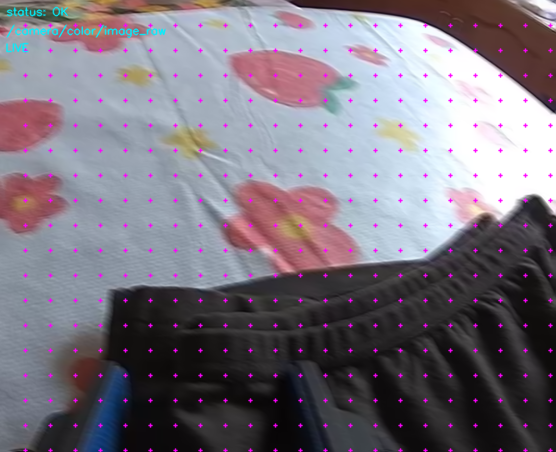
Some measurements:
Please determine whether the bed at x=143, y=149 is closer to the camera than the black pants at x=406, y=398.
nope

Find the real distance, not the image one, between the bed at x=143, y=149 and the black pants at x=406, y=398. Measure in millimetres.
approx. 146 millimetres

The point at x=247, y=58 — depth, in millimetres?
approx. 283 millimetres

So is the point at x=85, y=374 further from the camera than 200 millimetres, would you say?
nope

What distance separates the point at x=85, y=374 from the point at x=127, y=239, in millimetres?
approx. 54 millimetres

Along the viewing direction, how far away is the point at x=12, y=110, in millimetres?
approx. 199 millimetres

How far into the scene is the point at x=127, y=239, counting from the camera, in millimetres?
approx. 159 millimetres

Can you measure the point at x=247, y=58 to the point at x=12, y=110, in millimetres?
approx. 147 millimetres

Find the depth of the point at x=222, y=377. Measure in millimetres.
approx. 114 millimetres

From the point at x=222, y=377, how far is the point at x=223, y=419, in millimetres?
approx. 11 millimetres

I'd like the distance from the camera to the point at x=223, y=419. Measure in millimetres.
approx. 108 millimetres

